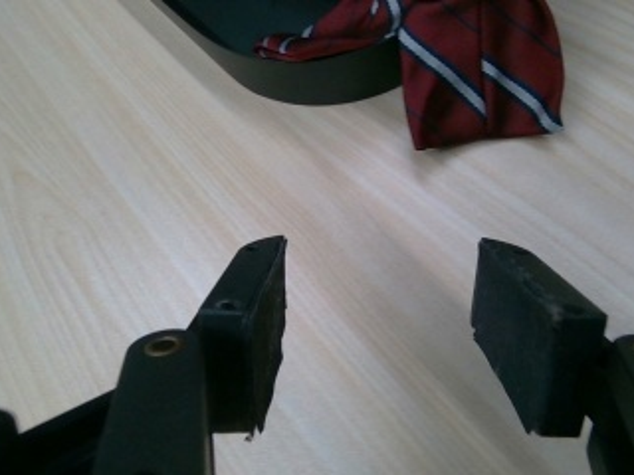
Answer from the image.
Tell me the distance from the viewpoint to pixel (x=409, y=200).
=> 0.172 meters
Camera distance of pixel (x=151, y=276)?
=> 0.194 meters
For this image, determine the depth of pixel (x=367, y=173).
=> 0.181 meters
